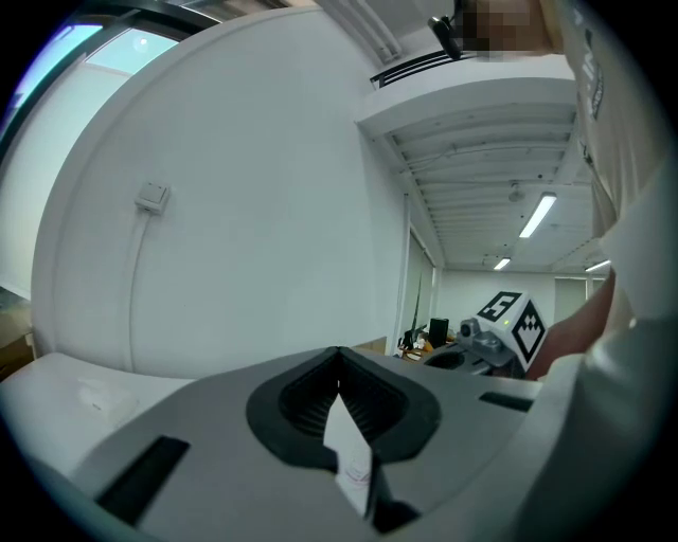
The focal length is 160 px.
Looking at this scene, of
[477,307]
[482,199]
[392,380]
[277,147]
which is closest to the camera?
[392,380]

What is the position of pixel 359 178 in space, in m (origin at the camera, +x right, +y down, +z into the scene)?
(0.143, -0.660, 1.042)

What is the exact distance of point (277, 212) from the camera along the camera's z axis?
0.59m

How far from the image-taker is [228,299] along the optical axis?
45.9 centimetres

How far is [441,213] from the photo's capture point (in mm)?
2392

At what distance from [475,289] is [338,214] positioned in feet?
16.87

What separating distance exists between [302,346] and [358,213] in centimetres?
87.2

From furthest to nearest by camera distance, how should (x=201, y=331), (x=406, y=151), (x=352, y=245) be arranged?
(x=406, y=151) > (x=352, y=245) > (x=201, y=331)

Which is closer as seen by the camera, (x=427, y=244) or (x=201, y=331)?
(x=201, y=331)

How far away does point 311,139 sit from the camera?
27.30 inches

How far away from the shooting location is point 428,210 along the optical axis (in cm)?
240.4

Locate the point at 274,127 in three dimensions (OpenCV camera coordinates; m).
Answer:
(-0.282, -0.627, 0.531)

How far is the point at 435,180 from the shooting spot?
1.73m

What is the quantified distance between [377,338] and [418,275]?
7.498ft

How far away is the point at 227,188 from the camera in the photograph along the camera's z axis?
17.14 inches

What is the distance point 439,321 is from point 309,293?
3.57m

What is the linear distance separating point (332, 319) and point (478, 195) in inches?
100.23

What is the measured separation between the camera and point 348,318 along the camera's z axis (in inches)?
38.11

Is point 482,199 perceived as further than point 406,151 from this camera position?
Yes

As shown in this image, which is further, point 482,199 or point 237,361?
point 482,199

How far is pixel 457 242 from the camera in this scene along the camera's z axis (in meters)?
3.29

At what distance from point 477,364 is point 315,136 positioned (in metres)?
1.05

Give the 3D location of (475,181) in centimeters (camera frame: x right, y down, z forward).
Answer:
(172.0, -113.6, 150.9)
